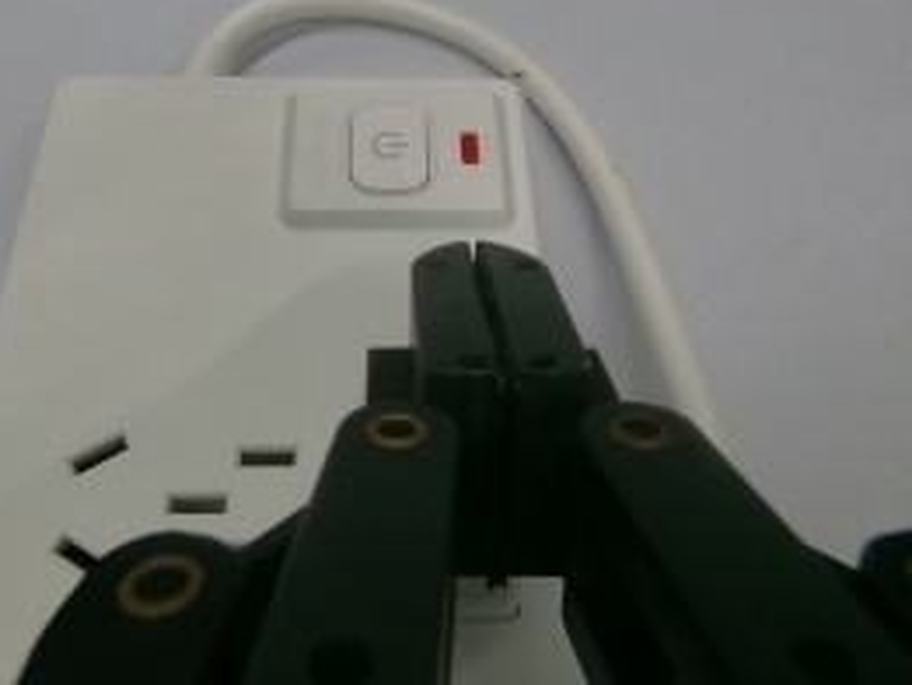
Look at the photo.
How far should the jaws open to grab the switch at pixel <386, 127> (centimetres)?
Answer:
1.3
How far does the camera sit from the white power strip at pixel <242, 200> (centimetres)?
Answer:
12.4
